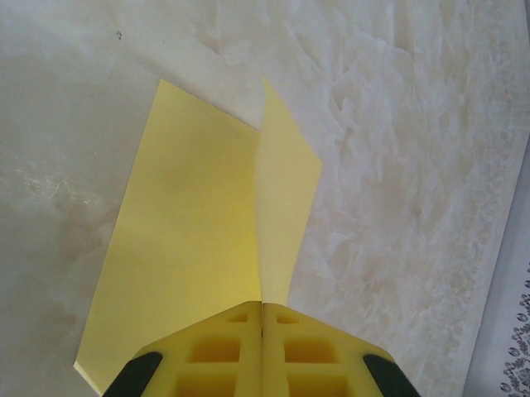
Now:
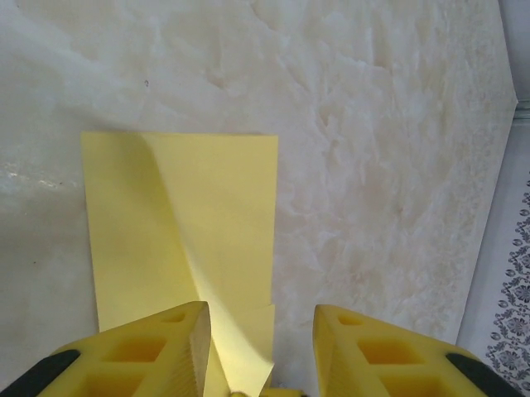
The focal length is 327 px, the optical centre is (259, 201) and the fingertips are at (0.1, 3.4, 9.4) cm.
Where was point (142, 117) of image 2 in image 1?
[114, 78]
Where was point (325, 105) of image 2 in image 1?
[339, 86]
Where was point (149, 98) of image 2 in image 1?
[123, 54]
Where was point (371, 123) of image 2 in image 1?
[390, 112]
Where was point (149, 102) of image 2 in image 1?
[123, 58]
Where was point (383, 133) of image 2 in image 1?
[402, 124]
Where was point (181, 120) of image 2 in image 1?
[167, 84]
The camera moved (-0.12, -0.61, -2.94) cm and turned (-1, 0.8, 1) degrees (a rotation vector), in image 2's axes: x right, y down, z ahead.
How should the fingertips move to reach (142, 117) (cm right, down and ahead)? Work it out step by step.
In image 1: (114, 78)
Lens distortion: small
Corrected for the turn = (114, 78) rotated by (1, -0.8, -1) degrees = (105, 73)
Disparity in y = 73 - 117 = -44 px
Pixels from centre = 73 - 201 = -128 px
Depth = (focal length × move down - pixels from centre × move ahead) / disparity = (327 × (-0.61) - (-128) × (-2.94)) / (-44) = (-199.47 - 376.32) / (-44) = -575.79 / (-44) = 13.1 cm
Right of the camera = (x - centre x) × depth / focal length = (142 - 259) × 13.1 / 327 = -4.7 cm
Down from the camera = (y - centre y) × depth / focal length = (117 - 201) × 13.1 / 327 = -3.4 cm
Offset = (right, down, depth) - fingertips = (-4.7, -3.4, 13.1) - (0.1, 3.4, 9.4) = (-4.8, -6.8, 3.7) cm
Would closing now pinch that exact spot? no
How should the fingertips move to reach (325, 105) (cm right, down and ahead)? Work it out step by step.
In image 1: (339, 86)
Lens distortion: small
Corrected for the turn = (339, 86) rotated by (1, -0.8, -1) degrees = (333, 79)
Disparity in y = 79 - 105 = -26 px
Pixels from centre = 79 - 201 = -122 px
Depth = (focal length × move down - pixels from centre × move ahead) / disparity = (327 × (-0.61) - (-122) × (-2.94)) / (-26) = (-199.47 - 358.68) / (-26) = -558.15 / (-26) = 21.5 cm
Right of the camera = (x - centre x) × depth / focal length = (325 - 259) × 21.5 / 327 = 4.3 cm
Down from the camera = (y - centre y) × depth / focal length = (105 - 201) × 21.5 / 327 = -6.3 cm
Offset = (right, down, depth) - fingertips = (4.3, -6.3, 21.5) - (0.1, 3.4, 9.4) = (4.2, -9.7, 12.1) cm
Would closing now pinch that exact spot? no
